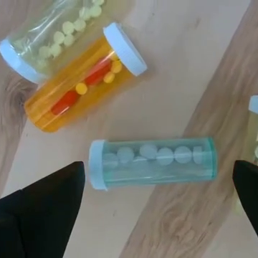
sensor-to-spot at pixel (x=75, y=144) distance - 0.142 m.
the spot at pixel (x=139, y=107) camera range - 0.131 m.
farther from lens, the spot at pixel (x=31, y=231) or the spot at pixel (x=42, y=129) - The spot at pixel (x=42, y=129).
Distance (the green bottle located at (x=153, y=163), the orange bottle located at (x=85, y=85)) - 0.054 m.
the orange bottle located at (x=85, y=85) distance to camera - 0.122 m.
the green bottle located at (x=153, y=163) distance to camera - 0.118 m.
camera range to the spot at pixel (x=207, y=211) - 0.137 m.
